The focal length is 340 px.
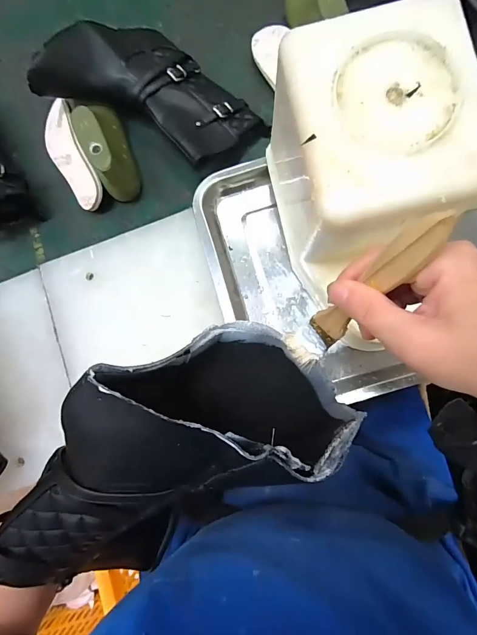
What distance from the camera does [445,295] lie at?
0.524ft

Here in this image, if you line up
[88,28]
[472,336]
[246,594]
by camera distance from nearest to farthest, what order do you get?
[472,336] < [246,594] < [88,28]

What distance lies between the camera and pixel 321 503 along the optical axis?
325mm

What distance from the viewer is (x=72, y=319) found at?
1.364ft

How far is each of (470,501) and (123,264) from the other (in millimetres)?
522

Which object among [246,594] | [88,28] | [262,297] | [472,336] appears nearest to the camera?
[472,336]

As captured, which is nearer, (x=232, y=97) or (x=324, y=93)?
(x=324, y=93)

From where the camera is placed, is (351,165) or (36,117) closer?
(351,165)

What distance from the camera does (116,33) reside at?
0.450 meters

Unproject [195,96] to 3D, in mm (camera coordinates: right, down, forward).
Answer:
(-56, -289, 446)

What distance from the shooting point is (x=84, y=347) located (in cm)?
41.0

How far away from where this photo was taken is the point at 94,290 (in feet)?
1.368

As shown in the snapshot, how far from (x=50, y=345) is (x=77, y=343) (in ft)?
0.113

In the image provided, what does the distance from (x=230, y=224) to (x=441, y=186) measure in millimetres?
235

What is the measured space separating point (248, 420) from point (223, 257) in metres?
0.181

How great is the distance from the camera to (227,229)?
1.348ft

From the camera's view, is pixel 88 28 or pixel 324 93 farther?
pixel 88 28

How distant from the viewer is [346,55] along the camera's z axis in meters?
0.233

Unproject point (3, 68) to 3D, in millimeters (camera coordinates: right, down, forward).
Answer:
(-366, -389, 533)

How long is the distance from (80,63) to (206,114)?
0.163m

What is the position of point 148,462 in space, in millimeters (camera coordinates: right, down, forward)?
(-42, 68, 160)

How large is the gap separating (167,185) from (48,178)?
0.566 ft

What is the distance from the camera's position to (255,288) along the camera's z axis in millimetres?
396
